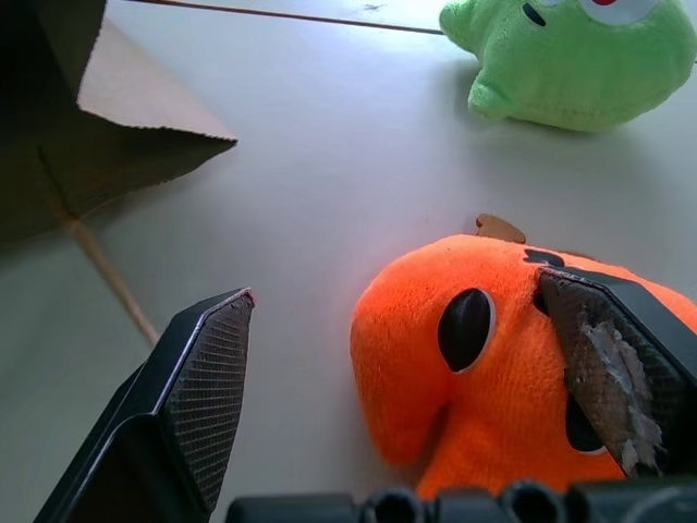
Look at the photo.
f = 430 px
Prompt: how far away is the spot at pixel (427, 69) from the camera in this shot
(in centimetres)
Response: 22cm

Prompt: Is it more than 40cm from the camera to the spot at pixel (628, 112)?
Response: no

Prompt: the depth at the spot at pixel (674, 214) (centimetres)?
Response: 18cm

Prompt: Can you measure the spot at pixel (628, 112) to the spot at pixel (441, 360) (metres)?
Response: 0.14m

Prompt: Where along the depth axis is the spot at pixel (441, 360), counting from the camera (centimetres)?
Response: 11cm

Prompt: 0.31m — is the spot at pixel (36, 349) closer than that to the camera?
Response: yes

